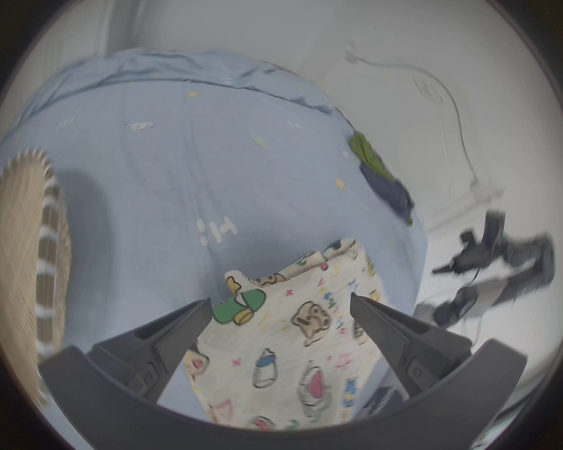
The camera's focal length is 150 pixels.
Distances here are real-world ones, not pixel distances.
The distance of pixel <311, 235> from pixel <312, 270> is about 9 centimetres.
In camera coordinates, pixel <188, 145> has a depth of 21 centimetres.
In this image, the depth of pixel <177, 181> is roughly 18 centimetres.
